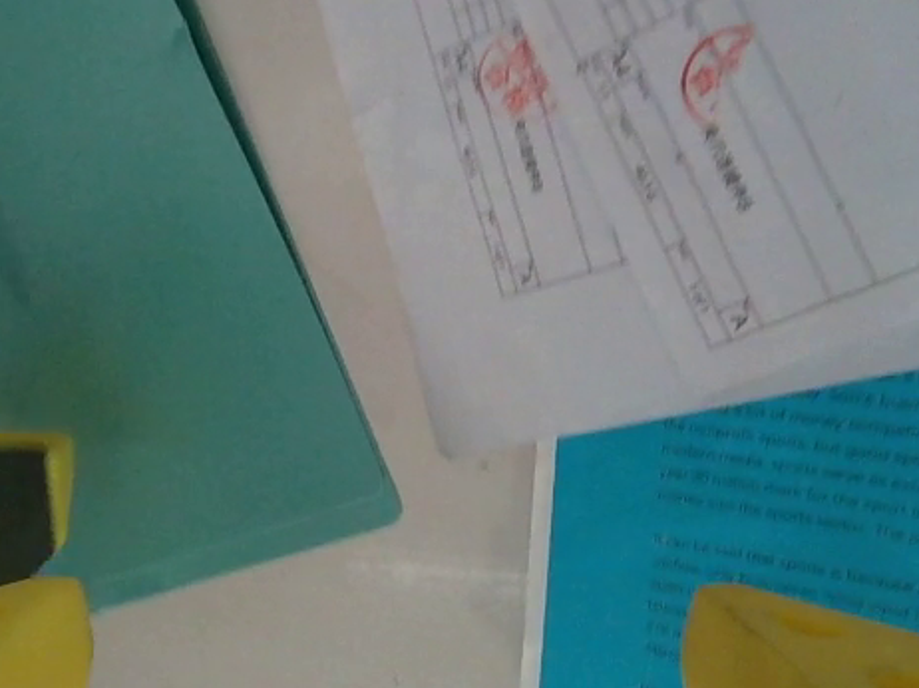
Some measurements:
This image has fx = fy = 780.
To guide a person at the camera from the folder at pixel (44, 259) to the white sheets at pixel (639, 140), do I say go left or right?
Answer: right
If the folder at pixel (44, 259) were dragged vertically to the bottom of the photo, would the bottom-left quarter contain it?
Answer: yes
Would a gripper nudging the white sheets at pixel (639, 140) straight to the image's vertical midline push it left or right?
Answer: left
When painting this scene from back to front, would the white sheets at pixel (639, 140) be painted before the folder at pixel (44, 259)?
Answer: no
